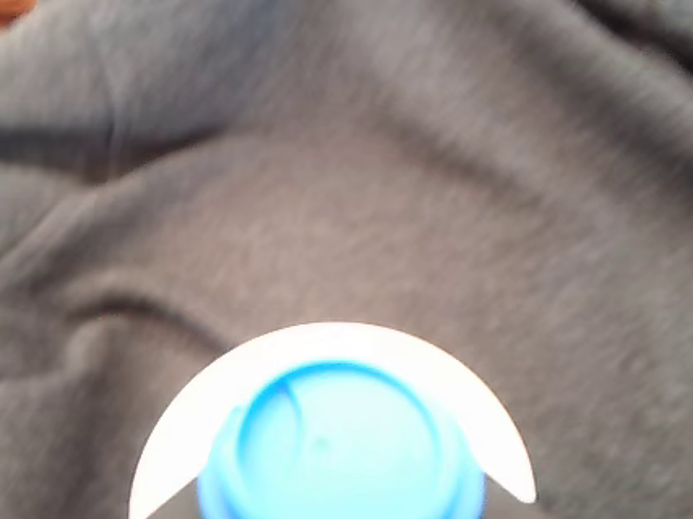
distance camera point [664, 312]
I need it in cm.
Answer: About 28.6cm
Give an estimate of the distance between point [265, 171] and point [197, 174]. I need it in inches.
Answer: About 1.2in
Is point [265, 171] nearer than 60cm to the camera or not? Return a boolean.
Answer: True
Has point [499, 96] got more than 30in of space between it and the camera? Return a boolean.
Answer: False
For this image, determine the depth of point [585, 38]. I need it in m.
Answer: About 0.346m
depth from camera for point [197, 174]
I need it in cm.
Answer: About 33.7cm
